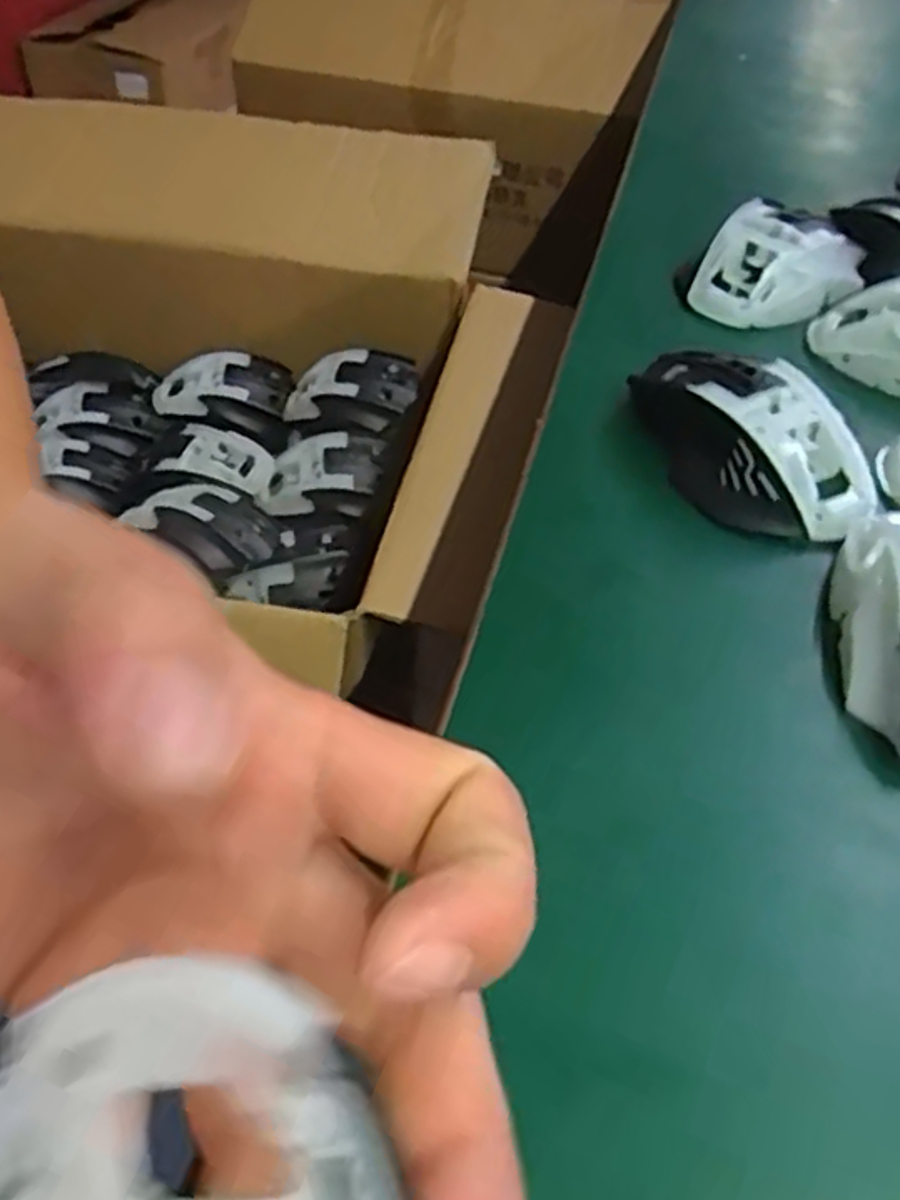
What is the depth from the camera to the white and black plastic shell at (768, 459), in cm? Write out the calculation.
Edges: (628, 379), (879, 508)
Real size parallel to the image plane ≈ 11.5 cm
Size in the image = √((879 − 628)² + (508 − 379)²) = 282 px
Focal length ≈ 960 px
Depth = focal length × real size / size in the image = 960 × 11.5 / 282 = 39.1 cm
